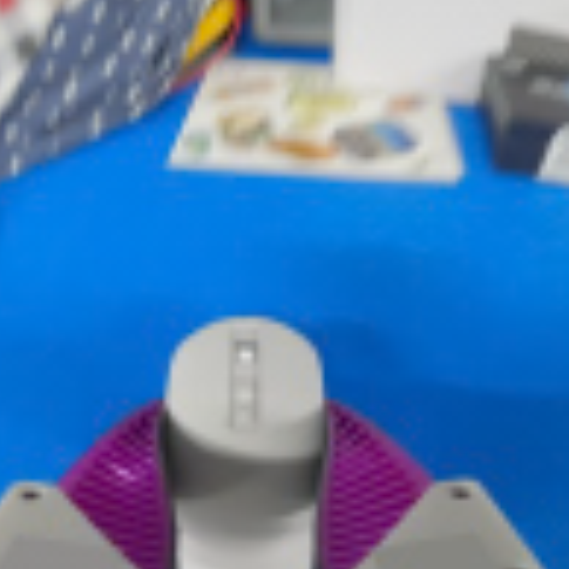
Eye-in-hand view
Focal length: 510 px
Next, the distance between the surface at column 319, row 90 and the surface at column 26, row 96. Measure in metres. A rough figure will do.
Around 0.24 meters.

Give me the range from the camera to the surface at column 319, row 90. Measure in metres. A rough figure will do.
Around 0.41 meters.

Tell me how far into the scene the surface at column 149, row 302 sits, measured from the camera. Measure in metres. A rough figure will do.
About 0.28 meters from the camera.

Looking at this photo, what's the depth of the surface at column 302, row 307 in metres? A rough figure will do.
Estimated at 0.28 meters.

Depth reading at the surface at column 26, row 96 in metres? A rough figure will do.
Maybe 0.31 meters.

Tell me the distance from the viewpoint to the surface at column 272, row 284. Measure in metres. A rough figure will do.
It's about 0.29 meters away.

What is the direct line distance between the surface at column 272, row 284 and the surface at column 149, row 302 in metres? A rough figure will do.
0.07 meters

